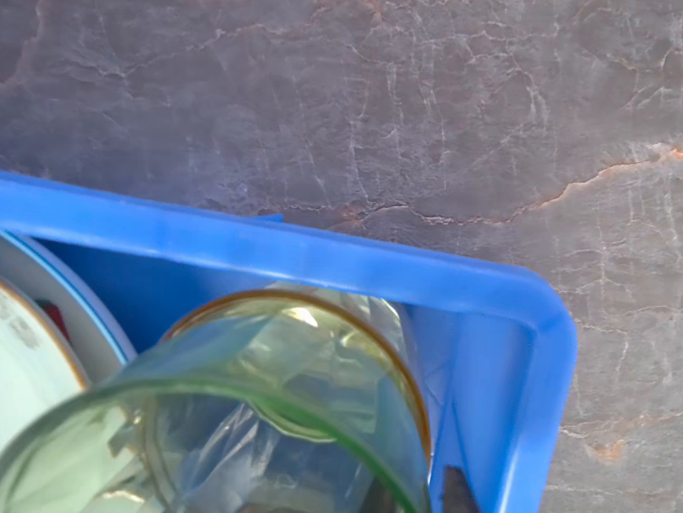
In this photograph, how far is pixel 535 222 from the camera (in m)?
0.18

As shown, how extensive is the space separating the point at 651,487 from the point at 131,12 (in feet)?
1.14

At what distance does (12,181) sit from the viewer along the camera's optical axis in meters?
0.11

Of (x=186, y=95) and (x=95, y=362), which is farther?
(x=186, y=95)

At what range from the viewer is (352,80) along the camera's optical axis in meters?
0.19

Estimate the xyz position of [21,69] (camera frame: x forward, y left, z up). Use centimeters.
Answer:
(21.9, 14.5, 8.1)

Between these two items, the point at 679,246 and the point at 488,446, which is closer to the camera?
the point at 488,446

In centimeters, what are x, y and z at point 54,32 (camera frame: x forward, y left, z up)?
(21.3, 12.8, 9.6)

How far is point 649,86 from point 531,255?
9.1 centimetres

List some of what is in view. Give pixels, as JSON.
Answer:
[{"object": "amber cup", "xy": [300, 294]}, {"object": "green cup", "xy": [96, 476]}]

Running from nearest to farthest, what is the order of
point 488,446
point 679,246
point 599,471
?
point 488,446 < point 679,246 < point 599,471

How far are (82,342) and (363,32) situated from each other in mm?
168

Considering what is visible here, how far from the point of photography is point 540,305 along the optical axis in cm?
9.1

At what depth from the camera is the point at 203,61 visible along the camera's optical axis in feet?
0.66

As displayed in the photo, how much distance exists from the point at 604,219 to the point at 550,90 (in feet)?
0.21

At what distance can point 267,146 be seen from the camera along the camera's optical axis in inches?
7.86

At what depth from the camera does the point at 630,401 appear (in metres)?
0.18

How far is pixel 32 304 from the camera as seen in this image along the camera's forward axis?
171mm
